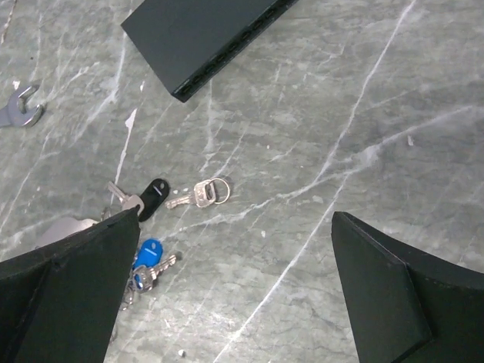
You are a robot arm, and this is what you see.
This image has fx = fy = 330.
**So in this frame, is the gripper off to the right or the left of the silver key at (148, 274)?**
right

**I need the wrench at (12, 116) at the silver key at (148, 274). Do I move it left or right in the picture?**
right

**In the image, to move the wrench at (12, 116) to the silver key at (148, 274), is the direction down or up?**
down

